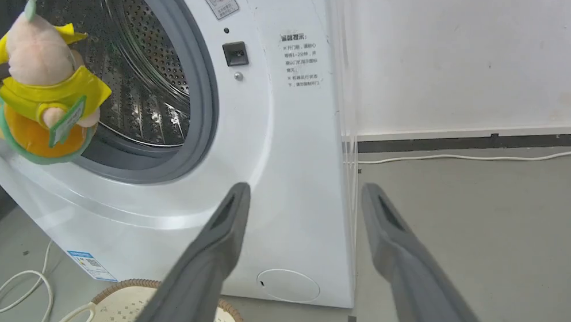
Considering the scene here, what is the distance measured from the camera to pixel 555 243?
538 millimetres

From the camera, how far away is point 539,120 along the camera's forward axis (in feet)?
2.380

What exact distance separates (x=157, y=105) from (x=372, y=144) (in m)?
0.636

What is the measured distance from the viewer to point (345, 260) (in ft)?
1.357

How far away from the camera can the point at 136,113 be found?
1.643 feet

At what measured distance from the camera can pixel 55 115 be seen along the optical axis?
10.95 inches

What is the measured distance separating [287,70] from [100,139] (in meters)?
0.389

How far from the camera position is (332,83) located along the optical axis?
26.1cm

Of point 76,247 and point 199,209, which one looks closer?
point 199,209

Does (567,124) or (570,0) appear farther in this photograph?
(567,124)

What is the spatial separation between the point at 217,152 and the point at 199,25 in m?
0.151

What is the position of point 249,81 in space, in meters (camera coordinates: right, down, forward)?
(-0.038, -0.083, 0.300)

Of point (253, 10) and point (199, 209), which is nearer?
point (253, 10)

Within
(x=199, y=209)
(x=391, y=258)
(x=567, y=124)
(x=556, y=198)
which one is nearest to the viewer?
(x=391, y=258)

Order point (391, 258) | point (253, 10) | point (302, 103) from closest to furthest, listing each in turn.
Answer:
point (391, 258) → point (253, 10) → point (302, 103)

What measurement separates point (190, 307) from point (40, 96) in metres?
0.316

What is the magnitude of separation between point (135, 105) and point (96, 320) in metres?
0.376

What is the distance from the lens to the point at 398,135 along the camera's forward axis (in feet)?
2.795

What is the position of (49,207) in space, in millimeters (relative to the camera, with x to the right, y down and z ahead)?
(-427, 84, 509)

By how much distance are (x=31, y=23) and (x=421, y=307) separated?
0.370m

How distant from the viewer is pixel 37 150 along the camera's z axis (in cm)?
31.7

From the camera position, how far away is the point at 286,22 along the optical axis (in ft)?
0.788

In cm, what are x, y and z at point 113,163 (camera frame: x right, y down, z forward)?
(-26.9, 0.5, 44.7)
